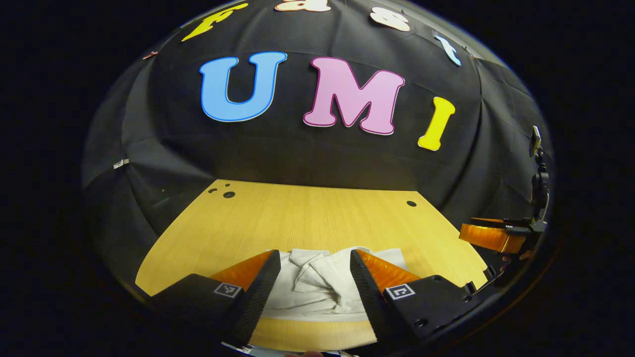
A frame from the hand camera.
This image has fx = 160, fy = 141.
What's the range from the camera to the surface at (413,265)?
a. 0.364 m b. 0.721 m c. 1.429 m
a
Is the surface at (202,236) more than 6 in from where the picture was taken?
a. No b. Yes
b
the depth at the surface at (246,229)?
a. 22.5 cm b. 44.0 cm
b
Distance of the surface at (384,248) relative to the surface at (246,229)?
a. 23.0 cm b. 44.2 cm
b
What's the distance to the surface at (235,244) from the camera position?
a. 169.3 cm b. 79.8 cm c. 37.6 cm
c
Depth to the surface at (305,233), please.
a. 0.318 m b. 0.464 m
b
